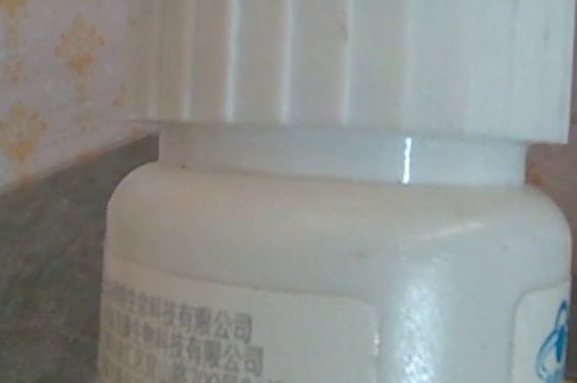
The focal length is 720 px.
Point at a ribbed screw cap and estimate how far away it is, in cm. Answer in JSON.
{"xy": [356, 39], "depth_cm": 5.7}
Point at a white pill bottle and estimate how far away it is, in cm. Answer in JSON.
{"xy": [338, 331], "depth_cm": 5.5}
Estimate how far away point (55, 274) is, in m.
0.475
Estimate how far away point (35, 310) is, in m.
0.436
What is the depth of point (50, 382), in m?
0.380
